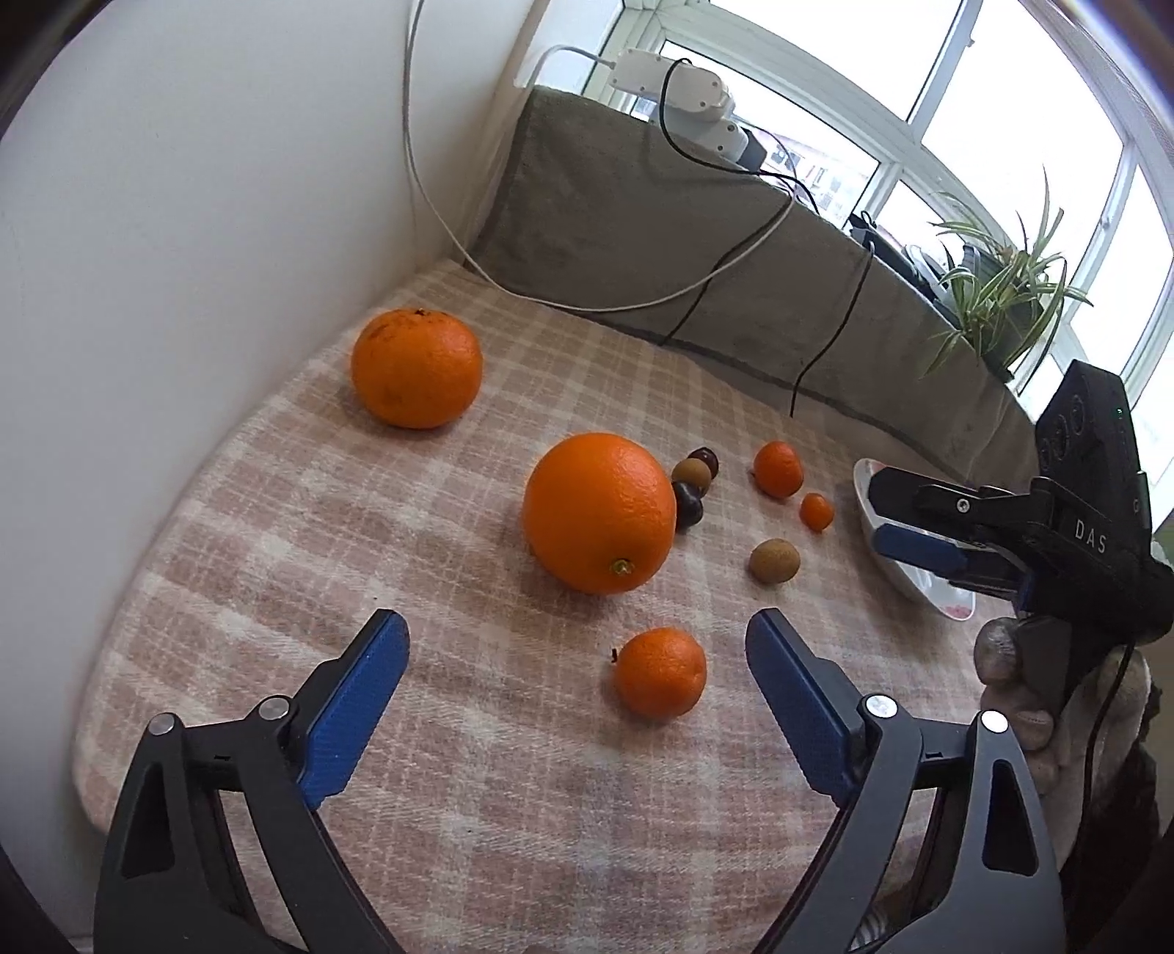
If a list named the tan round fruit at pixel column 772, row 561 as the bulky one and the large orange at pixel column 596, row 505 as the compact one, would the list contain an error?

yes

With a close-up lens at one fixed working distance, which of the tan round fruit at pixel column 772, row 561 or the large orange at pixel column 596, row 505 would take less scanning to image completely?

the tan round fruit

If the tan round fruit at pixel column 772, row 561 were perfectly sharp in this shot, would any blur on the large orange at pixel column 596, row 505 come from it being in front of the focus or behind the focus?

in front of the focus

